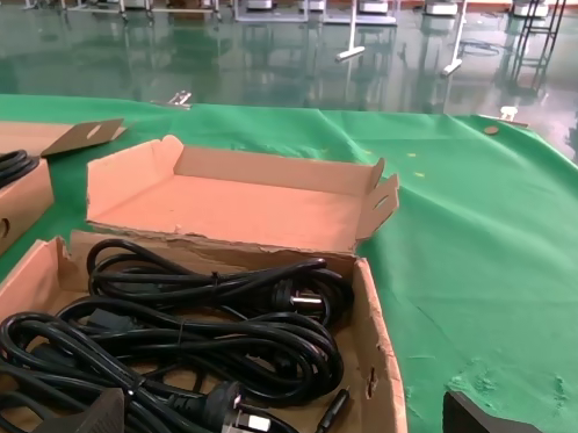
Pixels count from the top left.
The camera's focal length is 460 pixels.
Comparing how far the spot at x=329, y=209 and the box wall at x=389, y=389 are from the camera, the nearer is the box wall at x=389, y=389.
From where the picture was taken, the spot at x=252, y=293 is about 0.31 meters away.
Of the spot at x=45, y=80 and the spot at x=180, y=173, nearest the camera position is the spot at x=180, y=173.
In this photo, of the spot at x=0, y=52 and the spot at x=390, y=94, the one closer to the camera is the spot at x=390, y=94.
